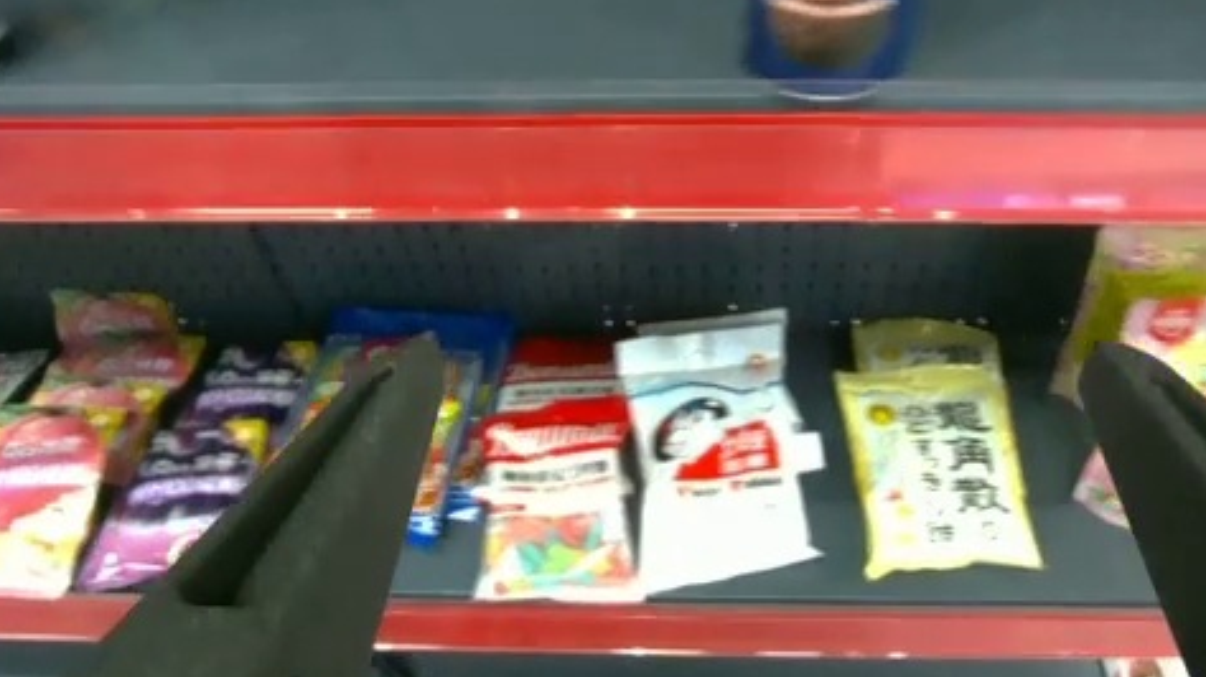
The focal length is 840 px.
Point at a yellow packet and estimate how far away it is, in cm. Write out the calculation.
Position in the image: (927, 413)
Edge pixels: (859, 483), (1015, 458)
Size in the image = sqrt((1015 - 859)**2 + (483 - 458)**2) = 158 px
Actual size ~ 13.0 cm
Depth = focal length * actual size / size in the image = 840 * 13.0 / 158 = 69.1 cm
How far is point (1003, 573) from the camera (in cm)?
64.1
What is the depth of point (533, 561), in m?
0.640
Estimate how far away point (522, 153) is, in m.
0.315
